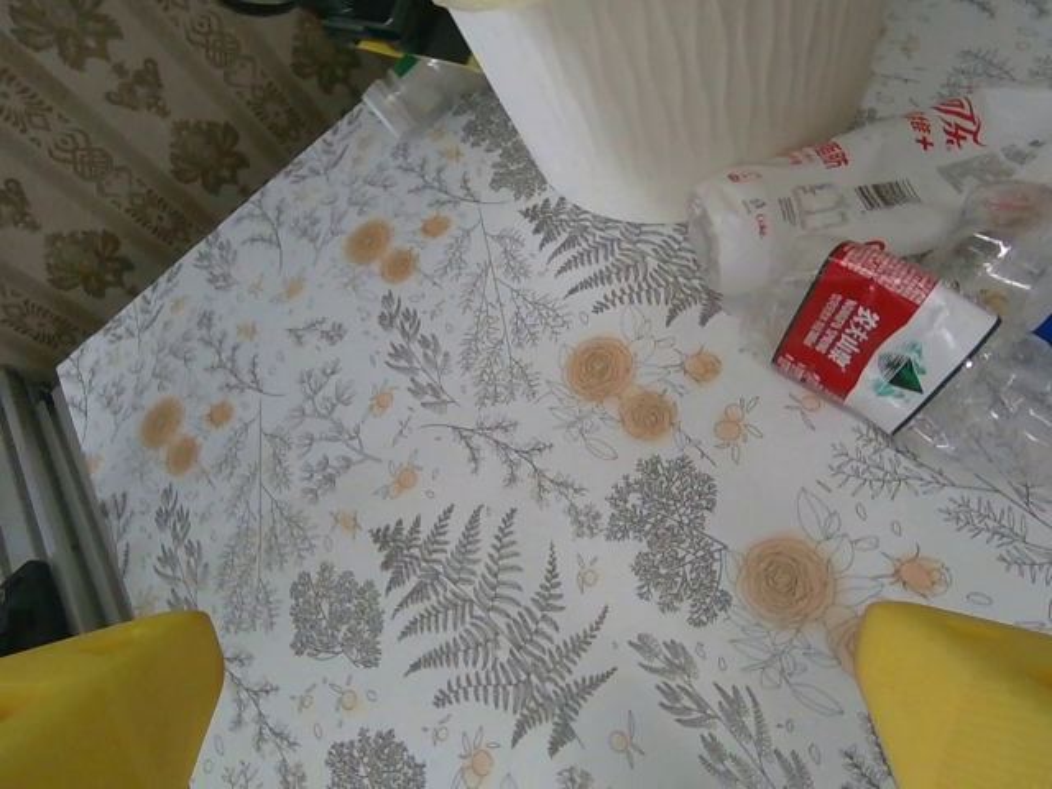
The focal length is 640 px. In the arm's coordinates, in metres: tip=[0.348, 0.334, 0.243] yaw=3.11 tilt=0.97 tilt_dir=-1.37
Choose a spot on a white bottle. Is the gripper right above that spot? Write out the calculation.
White bottle: pixel (822, 189)
Going straight down, the gripper lands at: (697, 700)
Gap right in the image ≈ 0.097 m
Gap up in the image ≈ 0.228 m
Image right, in the arm's axes = (cos(yaw), sin(yaw)) = (cos(3.11), sin(3.11)) = (-1.000, 0.032)
Image up, in the arm's axes = (-sin(yaw), cos(yaw)) = (-0.032, -1.000)
Move = gap right × image right + gap up × image up = 0.097 × (-1.000, 0.032) + 0.228 × (-0.032, -1.000) = (-0.104, -0.225) m
New position = tip + move = (0.348, 0.334) + (-0.104, -0.225) = (0.244, 0.109) m
Distance to move = √((-0.104)² + (-0.225)²) = 0.248 m
Lined up (within 0.02 m)? 0.248 ≥ 0.02, so no
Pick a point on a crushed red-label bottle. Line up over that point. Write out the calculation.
Crushed red-label bottle: pixel (880, 337)
Going straight down, the gripper lands at: (697, 700)
Gap right in the image ≈ 0.098 m
Gap up in the image ≈ 0.130 m
Image right, in the arm's axes = (cos(yaw), sin(yaw)) = (cos(3.11), sin(3.11)) = (-1.000, 0.032)
Image up, in the arm's axes = (-sin(yaw), cos(yaw)) = (-0.032, -1.000)
Move = gap right × image right + gap up × image up = 0.098 × (-1.000, 0.032) + 0.130 × (-0.032, -1.000) = (-0.102, -0.127) m
New position = tip + move = (0.348, 0.334) + (-0.102, -0.127) = (0.246, 0.207) m
Distance to move = √((-0.102)² + (-0.127)²) = 0.163 m
Lined up to begin with (within 0.02 m)? 0.163 ≥ 0.02, so no
